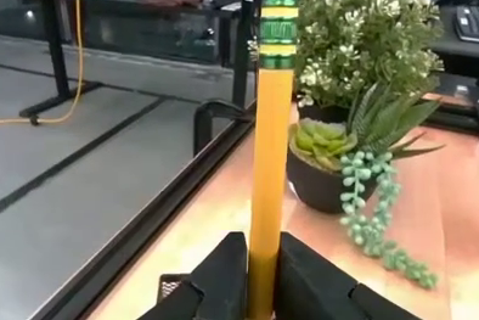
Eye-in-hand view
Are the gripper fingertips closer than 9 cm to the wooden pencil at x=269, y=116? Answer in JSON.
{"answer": true}
